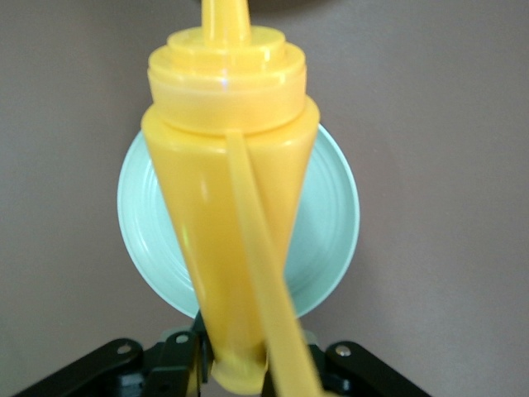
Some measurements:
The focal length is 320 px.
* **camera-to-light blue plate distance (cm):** 26.1
